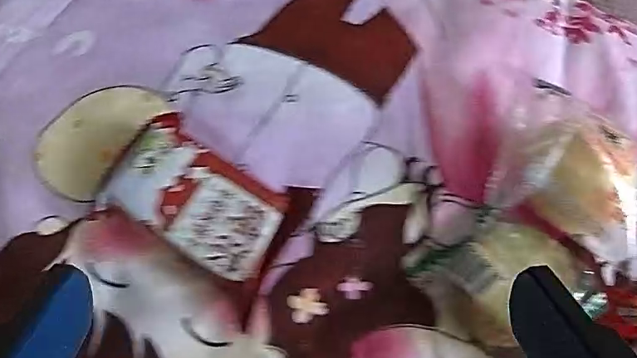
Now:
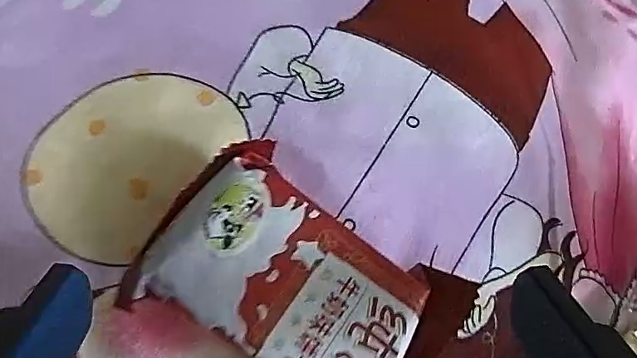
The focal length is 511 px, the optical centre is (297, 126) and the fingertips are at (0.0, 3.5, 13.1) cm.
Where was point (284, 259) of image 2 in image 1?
[184, 178]
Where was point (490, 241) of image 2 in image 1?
[352, 173]
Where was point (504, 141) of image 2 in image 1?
[367, 105]
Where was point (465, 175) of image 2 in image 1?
[332, 130]
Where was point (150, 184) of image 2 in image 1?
[111, 152]
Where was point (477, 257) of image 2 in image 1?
[340, 184]
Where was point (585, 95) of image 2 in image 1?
[449, 67]
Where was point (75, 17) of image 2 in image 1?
[63, 57]
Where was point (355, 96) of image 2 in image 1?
[248, 86]
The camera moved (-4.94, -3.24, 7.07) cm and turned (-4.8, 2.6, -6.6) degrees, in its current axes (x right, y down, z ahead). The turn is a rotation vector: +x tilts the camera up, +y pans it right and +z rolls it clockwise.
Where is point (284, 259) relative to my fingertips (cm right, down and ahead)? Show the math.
In image 1: (184, 178)
Lens distortion: small
Without the rotation = (184, 178) rotated by (4.8, -2.6, 6.6) degrees = (157, 121)
Parallax in y = 121 − 259 = -138 px
Pixels from centre = 121 − 126 = -5 px
Depth = (focal length × move down − pixels from centre × move ahead) ÷ parallax = (511 × (-3.24) − (-5) × 7.07) ÷ (-138) = (-1655.64 − (-35.35)) ÷ (-138) = -1620.29 ÷ (-138) = 11.7 cm
Right of the camera = (x − centre x) × depth ÷ focal length = (284 − 297) × 11.7 ÷ 511 = -0.3 cm
Down from the camera = (y − centre y) × depth ÷ focal length = (259 − 126) × 11.7 ÷ 511 = 3.0 cm
From the fingertips = (right, down, depth) − fingertips = (-0.3, 3.0, 11.7) − (0.0, 3.5, 13.1) = (-0.3, -0.5, -1.4) cm
If I closed now, would that point be between the fingertips? yes
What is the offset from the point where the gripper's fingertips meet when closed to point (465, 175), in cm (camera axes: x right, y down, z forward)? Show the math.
In image 1: (332, 130)
Lens distortion: small
Without the rotation = (332, 130) rotated by (4.8, -2.6, 6.6) degrees = (311, 90)
Parallax in x = 311 − 465 = -154 px
Pixels from centre = 311 − 297 = 14 px
Depth = (focal length × move right − pixels from centre × move ahead) ÷ parallax = (511 × (-4.94) − 14 × 7.07) ÷ (-154) = (-2524.34 − 98.98) ÷ (-154) = -2623.32 ÷ (-154) = 17.0 cm
Right of the camera ≈ 5.8 cm
Down from the camera ≈ 1.7 cm
From the fingertips = (right, down, depth) − fingertips = (5.8, 1.7, 17.0) − (0.0, 3.5, 13.1) = (5.8, -1.8, 3.9) cm
If I closed now, would that point be between the fingertips? no
